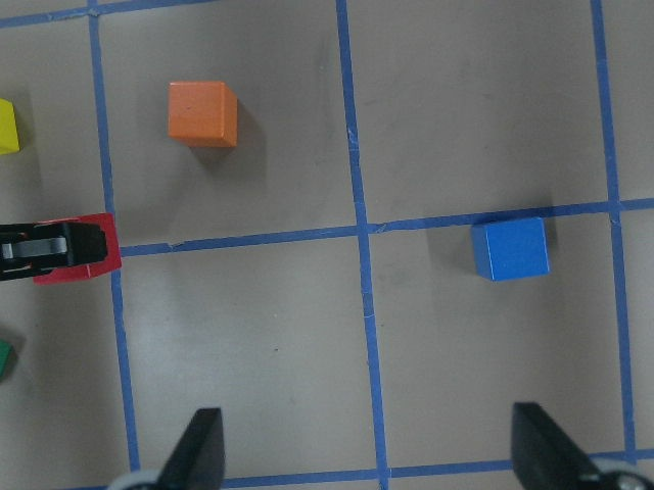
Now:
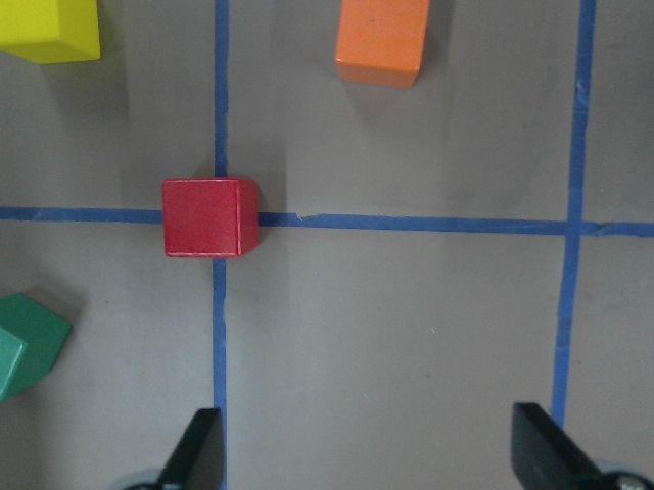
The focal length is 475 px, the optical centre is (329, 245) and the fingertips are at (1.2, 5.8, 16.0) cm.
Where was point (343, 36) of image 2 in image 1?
[172, 120]
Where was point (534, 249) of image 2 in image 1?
[337, 247]
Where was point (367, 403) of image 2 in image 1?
[235, 376]
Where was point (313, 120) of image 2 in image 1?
[171, 176]
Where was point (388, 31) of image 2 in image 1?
[199, 113]
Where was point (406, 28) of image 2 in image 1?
[210, 110]
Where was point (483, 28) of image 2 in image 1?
[280, 100]
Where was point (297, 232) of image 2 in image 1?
[170, 256]
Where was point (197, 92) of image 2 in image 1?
[89, 165]
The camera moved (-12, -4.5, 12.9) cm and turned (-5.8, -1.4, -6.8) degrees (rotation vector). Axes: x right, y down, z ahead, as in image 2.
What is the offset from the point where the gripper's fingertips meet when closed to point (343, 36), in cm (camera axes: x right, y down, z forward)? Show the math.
In image 1: (172, 120)
Lens distortion: small
Corrected for the turn = (172, 120) rotated by (5.8, 1.4, 6.8) degrees = (199, 50)
Shift in x = 199 − 343 = -144 px
Pixels from centre = 199 − 329 = -130 px
Depth = (focal length × move right − pixels from centre × move ahead) / shift = (475 × (-12) − (-130) × 12.9) / (-144) = (-5700 − (-1677)) / (-144) = -4023 / (-144) = 27.9 cm
Right of the camera = (x − centre x) × depth / focal length = (343 − 329) × 27.9 / 475 = 0.8 cm
Down from the camera = (y − centre y) × depth / focal length = (36 − 245) × 27.9 / 475 = -12.3 cm
From the fingertips = (right, down, depth) − fingertips = (0.8, -12.3, 27.9) − (1.2, 5.8, 16.0) = (-0.4, -18.1, 11.9) cm
Is that point where the fingertips would close? no
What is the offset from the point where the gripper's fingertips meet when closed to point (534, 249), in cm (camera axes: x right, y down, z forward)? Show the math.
In image 1: (337, 247)
Lens distortion: small
Corrected for the turn = (337, 247) rotated by (5.8, 1.4, 6.8) degrees = (351, 200)
Shift in x = 351 − 534 = -183 px
Pixels from centre = 351 − 329 = 22 px
Depth = (focal length × move right − pixels from centre × move ahead) / shift = (475 × (-12) − 22 × 12.9) / (-183) = (-5700 − 283.8) / (-183) = -5983.8 / (-183) = 32.7 cm
Right of the camera = (x − centre x) × depth / focal length = (534 − 329) × 32.7 / 475 = 14.1 cm
Down from the camera = (y − centre y) × depth / focal length = (249 − 245) × 32.7 / 475 = 0.3 cm
From the fingertips = (right, down, depth) − fingertips = (14.1, 0.3, 32.7) − (1.2, 5.8, 16.0) = (12.9, -5.5, 16.7) cm
Is that point where the fingertips would close? no
